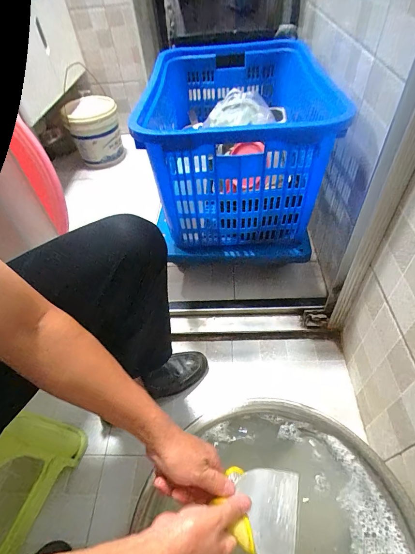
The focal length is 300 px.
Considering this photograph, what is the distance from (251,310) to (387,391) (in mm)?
388

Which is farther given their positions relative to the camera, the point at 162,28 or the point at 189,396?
the point at 162,28

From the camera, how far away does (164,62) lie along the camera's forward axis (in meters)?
0.941

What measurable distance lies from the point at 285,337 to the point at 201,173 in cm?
49.7

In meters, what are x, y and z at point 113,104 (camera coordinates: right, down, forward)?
(-0.434, -0.798, 1.408)

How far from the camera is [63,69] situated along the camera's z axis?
1218mm

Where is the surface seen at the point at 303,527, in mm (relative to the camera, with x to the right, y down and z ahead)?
(162, 418, 508)

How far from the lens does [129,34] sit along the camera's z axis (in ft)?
4.503

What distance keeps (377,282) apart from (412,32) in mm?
421

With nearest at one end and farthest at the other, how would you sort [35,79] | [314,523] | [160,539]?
1. [160,539]
2. [314,523]
3. [35,79]

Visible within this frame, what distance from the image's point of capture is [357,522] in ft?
1.636

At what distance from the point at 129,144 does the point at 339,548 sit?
181.6 centimetres

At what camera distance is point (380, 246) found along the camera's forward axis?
0.600 meters

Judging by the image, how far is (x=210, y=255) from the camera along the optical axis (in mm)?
867

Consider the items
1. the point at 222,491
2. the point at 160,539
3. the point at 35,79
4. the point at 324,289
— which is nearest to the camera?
the point at 160,539

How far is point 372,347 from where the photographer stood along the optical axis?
0.645 m

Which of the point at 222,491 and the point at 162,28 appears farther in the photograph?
the point at 162,28

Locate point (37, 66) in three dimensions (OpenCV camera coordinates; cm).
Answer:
(-72.6, -90.0, 129.9)

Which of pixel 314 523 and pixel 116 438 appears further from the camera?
pixel 116 438

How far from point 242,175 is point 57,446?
712mm

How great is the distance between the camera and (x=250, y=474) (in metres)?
0.463

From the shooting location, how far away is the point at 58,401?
753 mm

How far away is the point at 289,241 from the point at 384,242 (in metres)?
0.277
